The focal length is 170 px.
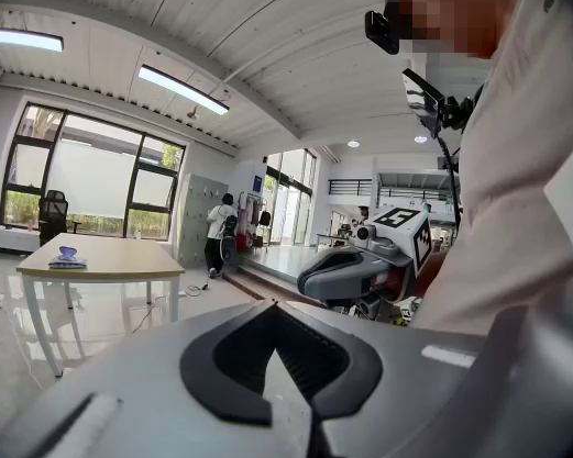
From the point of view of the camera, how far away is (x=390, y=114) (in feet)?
6.362

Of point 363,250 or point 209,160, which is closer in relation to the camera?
point 363,250

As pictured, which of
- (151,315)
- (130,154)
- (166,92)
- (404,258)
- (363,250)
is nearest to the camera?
(404,258)

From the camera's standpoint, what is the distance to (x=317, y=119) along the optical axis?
2457mm

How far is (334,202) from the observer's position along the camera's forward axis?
22.190ft

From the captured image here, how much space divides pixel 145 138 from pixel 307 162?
5.162m

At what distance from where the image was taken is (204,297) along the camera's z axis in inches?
86.07

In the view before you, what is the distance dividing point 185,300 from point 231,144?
146.92 inches

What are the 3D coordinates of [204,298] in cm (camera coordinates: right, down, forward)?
(-118.4, 103.1, 215.7)

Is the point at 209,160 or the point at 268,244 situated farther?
the point at 268,244

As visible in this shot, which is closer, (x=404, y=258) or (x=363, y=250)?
(x=404, y=258)

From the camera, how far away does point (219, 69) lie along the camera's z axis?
1.395 meters

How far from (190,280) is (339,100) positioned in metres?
3.709

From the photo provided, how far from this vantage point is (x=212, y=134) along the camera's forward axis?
10.932ft

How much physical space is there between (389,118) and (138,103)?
4.369 m

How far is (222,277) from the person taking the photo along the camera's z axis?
305.1 centimetres

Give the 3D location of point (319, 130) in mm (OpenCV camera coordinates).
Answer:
(614, -1755, 2653)

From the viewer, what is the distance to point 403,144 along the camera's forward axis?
4.969 meters

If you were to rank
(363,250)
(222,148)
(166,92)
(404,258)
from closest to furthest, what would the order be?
(404,258) → (363,250) → (166,92) → (222,148)

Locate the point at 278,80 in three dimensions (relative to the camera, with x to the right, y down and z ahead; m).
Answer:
(-0.062, -1.911, 1.672)

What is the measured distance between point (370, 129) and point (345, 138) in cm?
41.4

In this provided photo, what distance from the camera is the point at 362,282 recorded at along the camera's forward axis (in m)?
0.174

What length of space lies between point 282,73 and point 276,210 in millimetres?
4371
